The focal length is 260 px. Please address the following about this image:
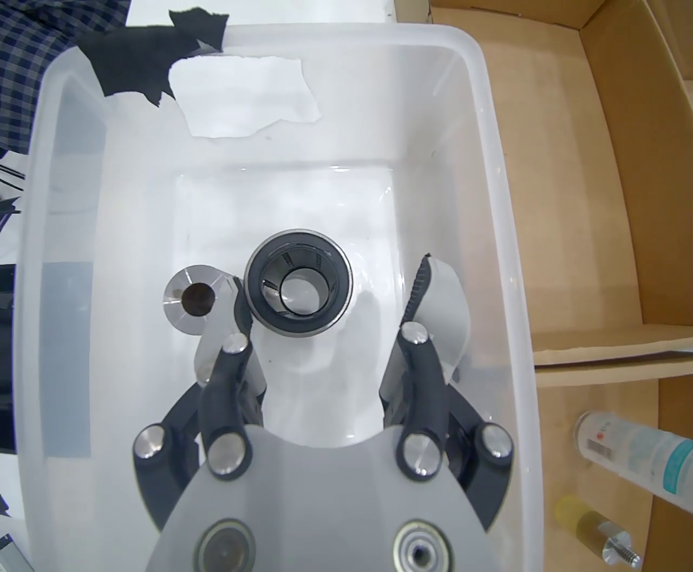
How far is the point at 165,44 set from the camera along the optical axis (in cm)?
10.3

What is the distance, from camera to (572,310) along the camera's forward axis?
0.198 meters

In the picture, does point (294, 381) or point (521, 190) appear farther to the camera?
point (521, 190)

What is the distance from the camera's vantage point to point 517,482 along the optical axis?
9.2 centimetres

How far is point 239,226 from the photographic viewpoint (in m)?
0.196

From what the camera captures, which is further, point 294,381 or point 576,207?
point 576,207

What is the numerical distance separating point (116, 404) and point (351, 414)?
6.17 inches

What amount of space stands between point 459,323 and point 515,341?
2.6cm

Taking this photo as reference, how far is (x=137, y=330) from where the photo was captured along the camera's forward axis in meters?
0.180

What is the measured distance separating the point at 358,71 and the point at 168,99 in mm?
100

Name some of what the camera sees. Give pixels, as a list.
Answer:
- black ring bearing (298, 287)
- clear bin (492, 162)

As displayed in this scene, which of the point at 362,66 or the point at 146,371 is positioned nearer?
the point at 362,66

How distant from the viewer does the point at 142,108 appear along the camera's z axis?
0.133 meters

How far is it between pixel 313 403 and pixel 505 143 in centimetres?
26.2

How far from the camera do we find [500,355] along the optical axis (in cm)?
10.1

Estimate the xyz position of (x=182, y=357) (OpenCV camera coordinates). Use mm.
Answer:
(-110, 57, 182)

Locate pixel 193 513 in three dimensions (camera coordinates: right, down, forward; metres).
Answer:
(-0.028, 0.046, 0.048)

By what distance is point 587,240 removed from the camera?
205mm
